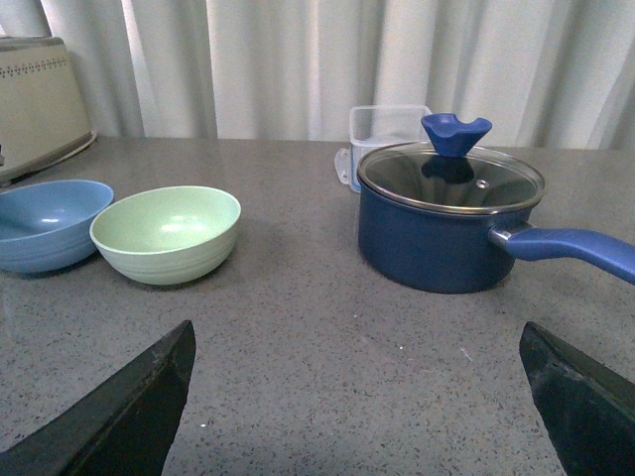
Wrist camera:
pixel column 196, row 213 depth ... 17 inches
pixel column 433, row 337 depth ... 12 inches
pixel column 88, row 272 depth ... 15 inches
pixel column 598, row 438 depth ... 3 inches
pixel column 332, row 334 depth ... 12 inches
